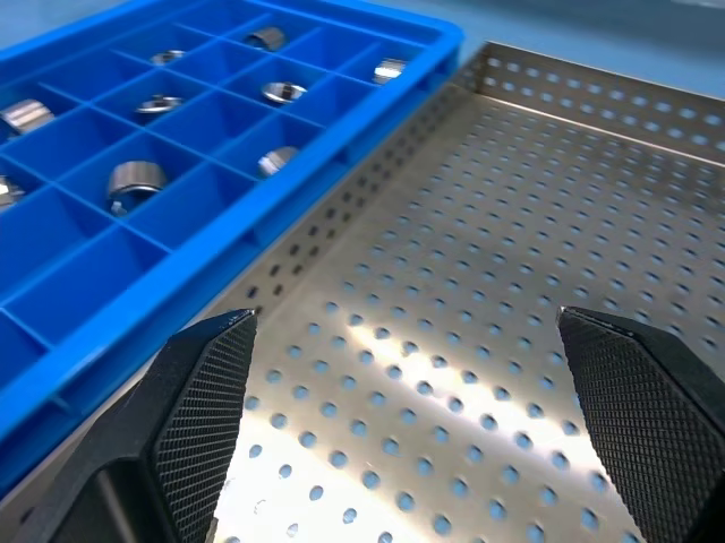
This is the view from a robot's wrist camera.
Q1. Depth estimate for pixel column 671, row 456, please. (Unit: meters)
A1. About 0.065 m

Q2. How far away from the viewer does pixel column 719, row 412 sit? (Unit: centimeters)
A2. About 6.0 cm

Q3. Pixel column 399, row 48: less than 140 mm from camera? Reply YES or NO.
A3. NO

